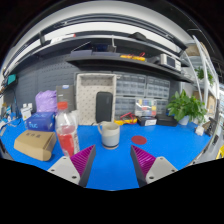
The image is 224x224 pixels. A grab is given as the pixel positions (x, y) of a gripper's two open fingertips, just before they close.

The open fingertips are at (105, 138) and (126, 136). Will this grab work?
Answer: No

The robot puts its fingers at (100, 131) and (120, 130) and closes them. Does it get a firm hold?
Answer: Yes

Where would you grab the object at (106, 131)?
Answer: [[100, 130], [120, 131]]

